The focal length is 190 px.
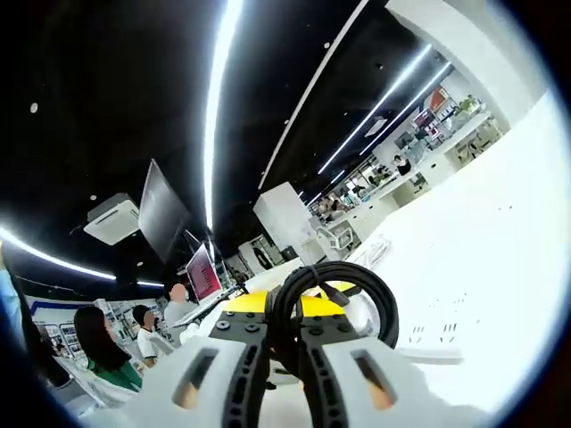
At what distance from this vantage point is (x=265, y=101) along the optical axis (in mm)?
2438

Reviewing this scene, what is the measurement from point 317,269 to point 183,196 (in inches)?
147.19

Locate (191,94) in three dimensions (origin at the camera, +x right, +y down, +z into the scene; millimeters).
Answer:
(-1085, -1384, 1662)

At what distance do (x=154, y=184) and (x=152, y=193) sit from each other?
7.6cm

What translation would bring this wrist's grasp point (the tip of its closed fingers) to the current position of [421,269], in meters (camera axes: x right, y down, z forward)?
(0.245, 0.050, 0.149)

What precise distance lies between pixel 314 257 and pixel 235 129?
3.157 meters

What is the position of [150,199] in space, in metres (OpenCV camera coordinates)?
(-0.777, -0.083, 0.885)

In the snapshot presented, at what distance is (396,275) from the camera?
1.103 ft

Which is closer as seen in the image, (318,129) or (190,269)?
(190,269)

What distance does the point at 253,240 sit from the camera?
537.5 cm

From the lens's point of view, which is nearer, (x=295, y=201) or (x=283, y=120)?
(x=283, y=120)

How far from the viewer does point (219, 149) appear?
2854mm

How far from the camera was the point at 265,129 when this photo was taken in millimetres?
3032

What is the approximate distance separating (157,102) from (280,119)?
2.044m

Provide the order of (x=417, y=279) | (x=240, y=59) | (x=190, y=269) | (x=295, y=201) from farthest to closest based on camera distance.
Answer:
(x=295, y=201), (x=240, y=59), (x=190, y=269), (x=417, y=279)

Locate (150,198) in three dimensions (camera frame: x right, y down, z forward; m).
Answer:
(-0.773, -0.087, 0.880)

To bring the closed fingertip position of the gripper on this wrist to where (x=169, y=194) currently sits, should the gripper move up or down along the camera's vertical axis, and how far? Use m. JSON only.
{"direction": "up", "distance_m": 0.144}

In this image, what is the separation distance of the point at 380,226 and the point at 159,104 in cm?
239.4

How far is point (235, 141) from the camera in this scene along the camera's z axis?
113.99 inches

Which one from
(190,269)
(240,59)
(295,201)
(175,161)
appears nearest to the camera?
(190,269)

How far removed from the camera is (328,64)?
223.4 cm

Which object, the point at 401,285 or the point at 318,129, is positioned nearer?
the point at 401,285

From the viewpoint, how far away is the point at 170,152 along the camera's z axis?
2.251 m

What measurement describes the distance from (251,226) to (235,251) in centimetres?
85.8

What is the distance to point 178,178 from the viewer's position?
110.22 inches

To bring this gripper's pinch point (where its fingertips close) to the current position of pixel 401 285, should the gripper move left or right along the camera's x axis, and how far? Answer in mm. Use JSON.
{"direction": "right", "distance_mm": 206}

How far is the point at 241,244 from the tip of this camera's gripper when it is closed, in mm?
5427
